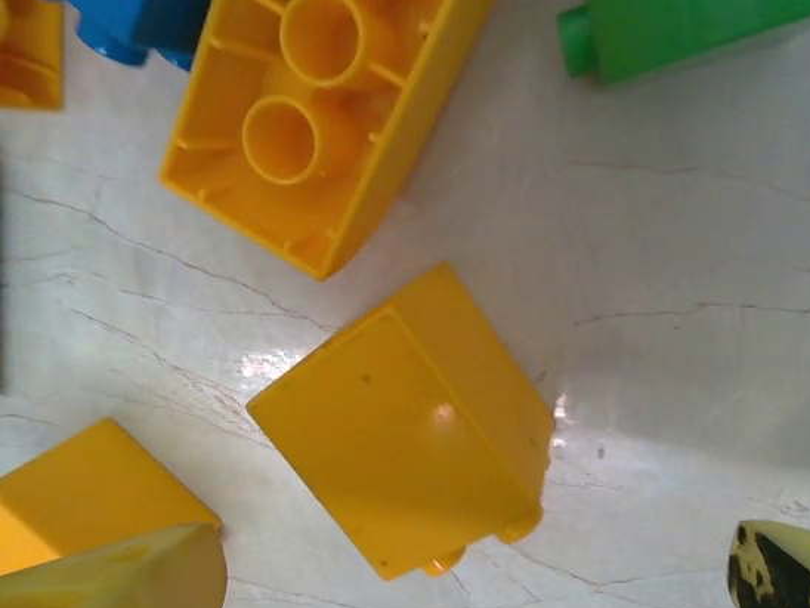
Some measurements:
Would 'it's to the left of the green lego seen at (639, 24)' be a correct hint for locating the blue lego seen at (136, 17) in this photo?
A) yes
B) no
A
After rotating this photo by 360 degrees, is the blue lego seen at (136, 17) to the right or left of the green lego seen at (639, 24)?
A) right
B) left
B
